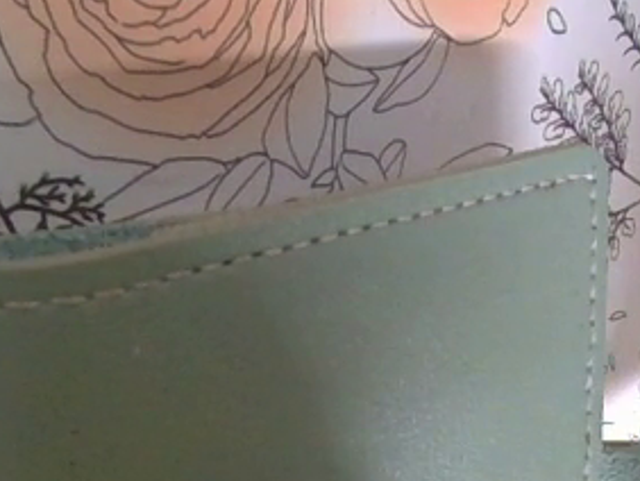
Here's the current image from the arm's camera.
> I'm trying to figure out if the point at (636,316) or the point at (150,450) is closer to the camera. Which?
The point at (150,450)
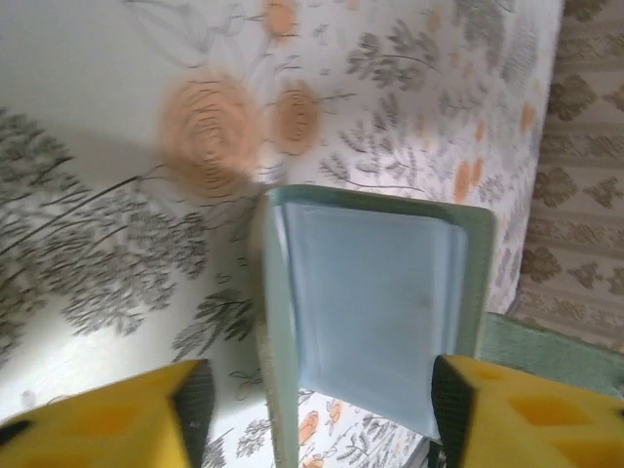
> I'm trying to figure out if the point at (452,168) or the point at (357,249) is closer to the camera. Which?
The point at (357,249)
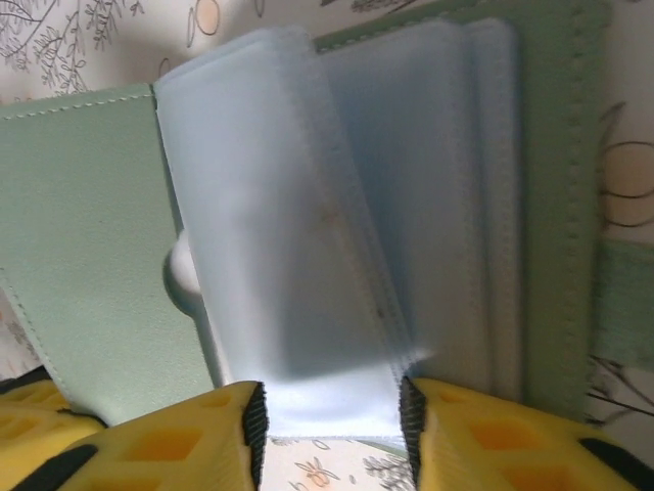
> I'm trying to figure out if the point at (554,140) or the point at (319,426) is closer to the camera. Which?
The point at (554,140)
